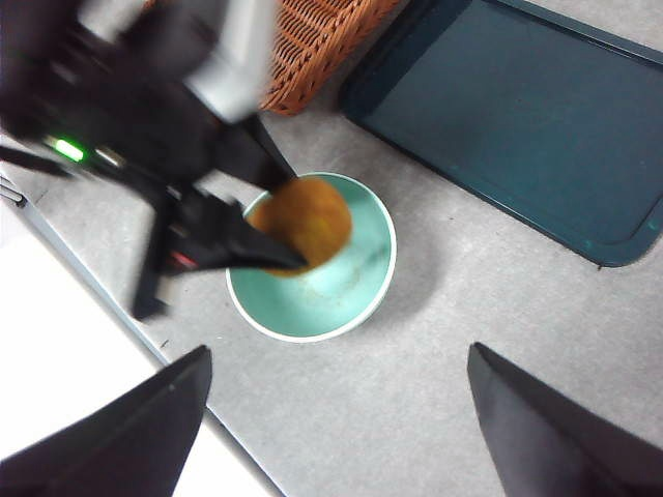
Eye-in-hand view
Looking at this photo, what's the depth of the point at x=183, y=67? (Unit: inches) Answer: about 7.2 in
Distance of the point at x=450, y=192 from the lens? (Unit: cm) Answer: about 35.8 cm
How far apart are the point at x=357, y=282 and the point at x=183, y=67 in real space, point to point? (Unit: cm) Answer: about 20.9 cm
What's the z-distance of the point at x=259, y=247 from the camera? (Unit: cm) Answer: about 24.7 cm
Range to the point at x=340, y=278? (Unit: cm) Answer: about 35.9 cm
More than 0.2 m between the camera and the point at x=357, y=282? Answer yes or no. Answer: yes
